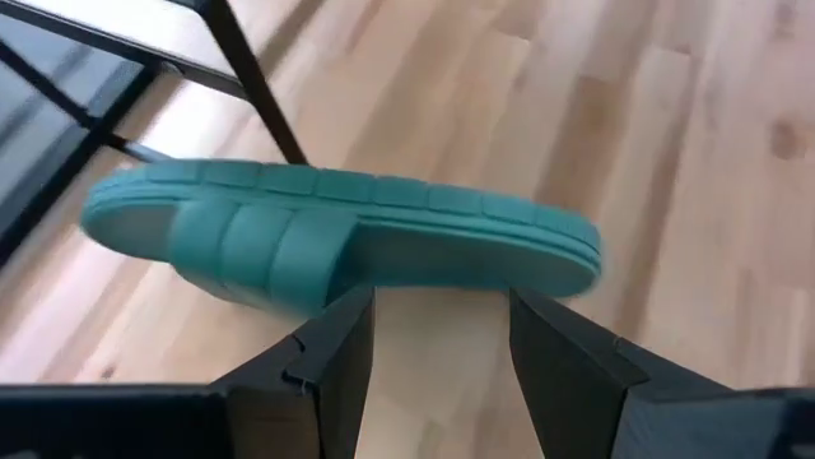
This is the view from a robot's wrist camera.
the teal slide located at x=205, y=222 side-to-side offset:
Left: 3.8 inches
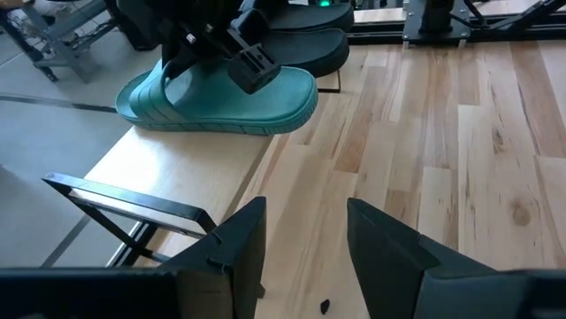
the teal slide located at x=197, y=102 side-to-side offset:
Left: 4.3 inches
